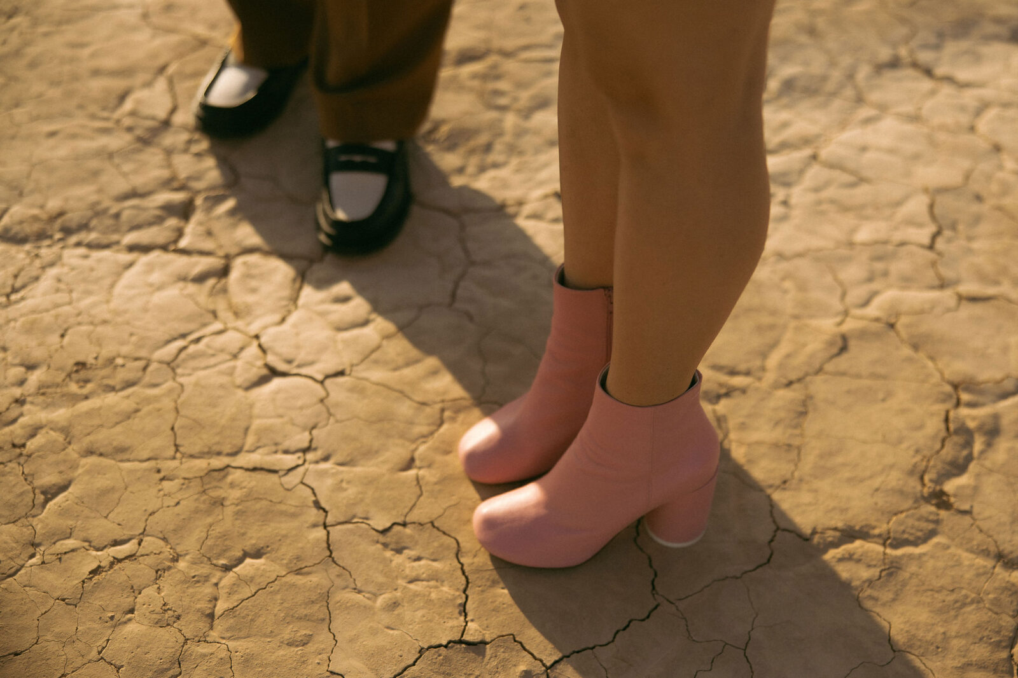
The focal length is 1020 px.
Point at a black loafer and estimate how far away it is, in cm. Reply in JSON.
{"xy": [382, 214], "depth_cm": 118.4}
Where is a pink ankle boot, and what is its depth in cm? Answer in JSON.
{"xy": [612, 484], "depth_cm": 85.9}
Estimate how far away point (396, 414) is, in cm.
103.3
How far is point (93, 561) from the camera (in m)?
0.909
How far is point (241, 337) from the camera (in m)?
1.098
